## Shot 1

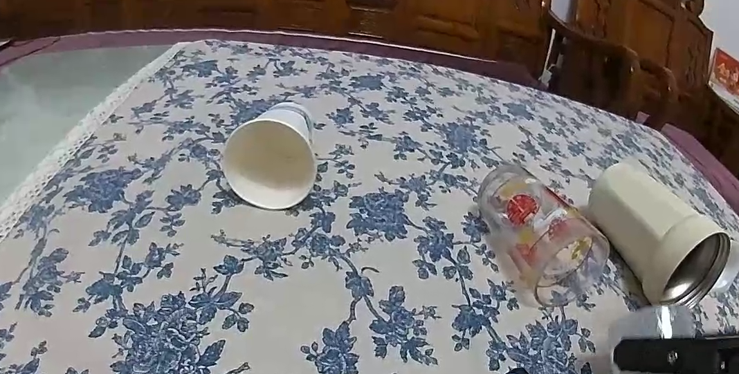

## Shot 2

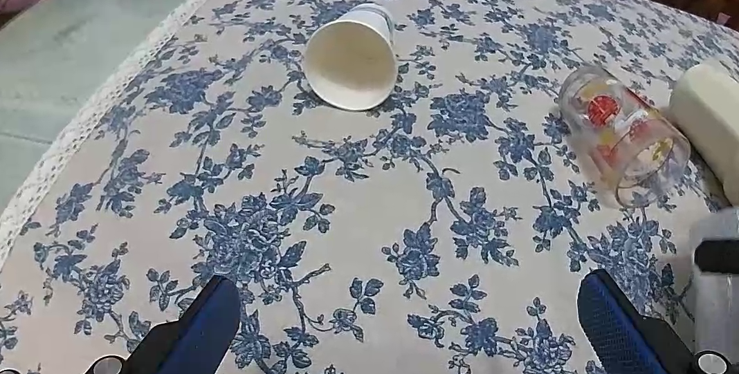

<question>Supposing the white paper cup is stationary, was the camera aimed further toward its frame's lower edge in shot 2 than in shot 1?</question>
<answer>Yes</answer>
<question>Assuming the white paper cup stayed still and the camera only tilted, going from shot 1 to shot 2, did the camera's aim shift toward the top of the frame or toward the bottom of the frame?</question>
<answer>Toward the bottom of the frame</answer>
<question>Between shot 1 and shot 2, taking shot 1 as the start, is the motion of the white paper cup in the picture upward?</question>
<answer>Yes</answer>
